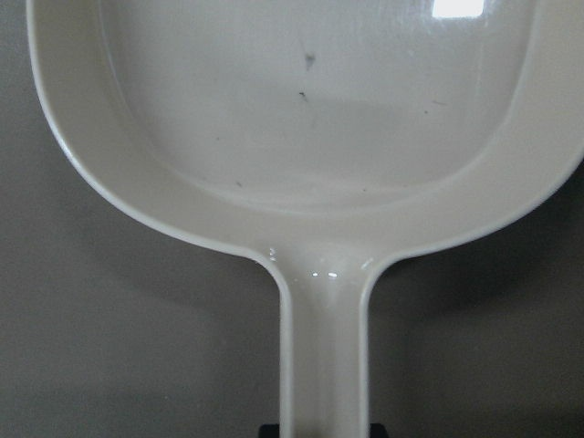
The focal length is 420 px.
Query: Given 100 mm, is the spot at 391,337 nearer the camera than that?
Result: No
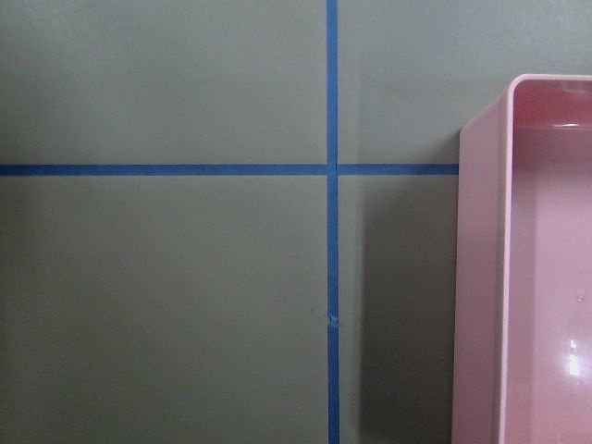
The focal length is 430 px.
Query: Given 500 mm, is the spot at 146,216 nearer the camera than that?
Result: Yes
